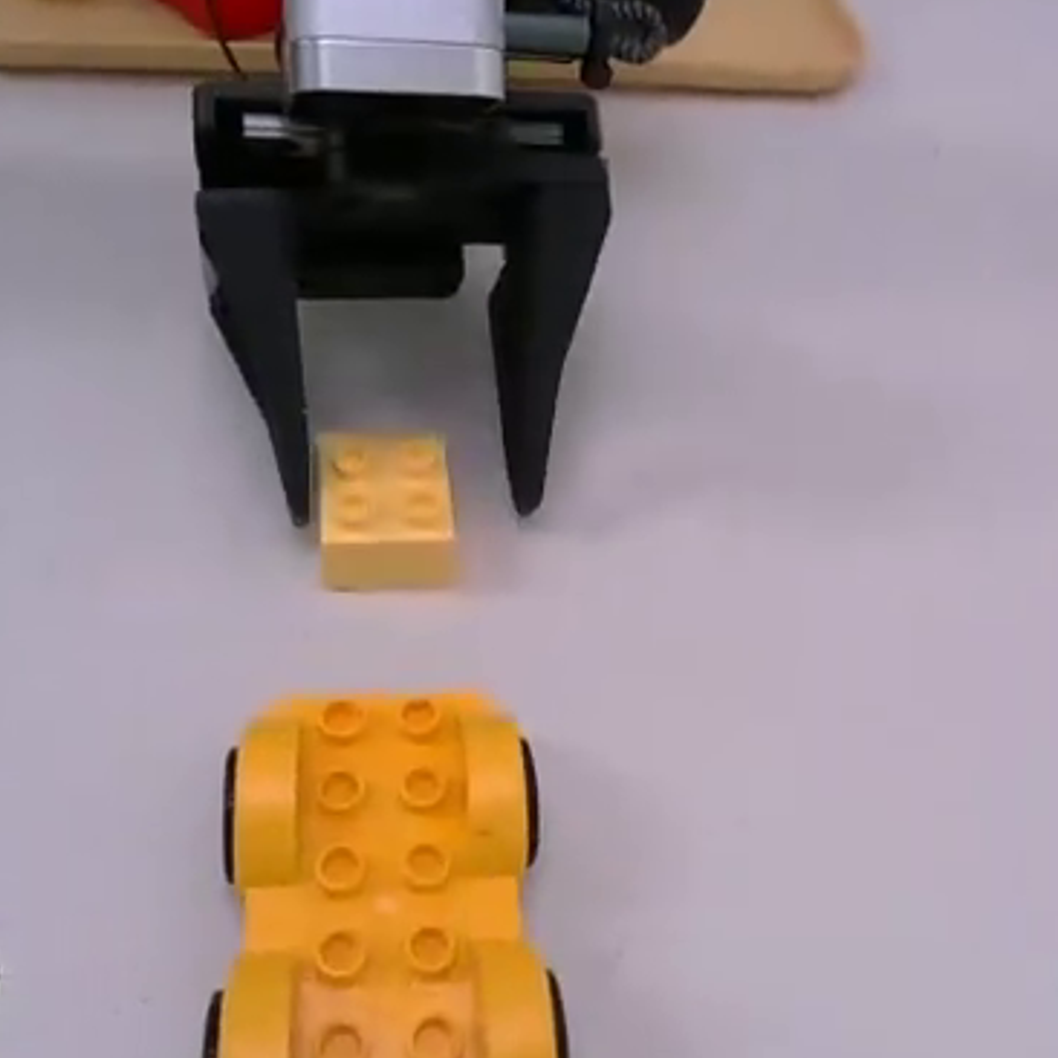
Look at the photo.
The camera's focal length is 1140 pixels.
How wide does the block seen at (385, 492) measure?
Answer: 3.2 cm.
Please identify which of the block seen at (385, 492) and the tray seen at (779, 30) is nearest the camera.
Answer: The block.
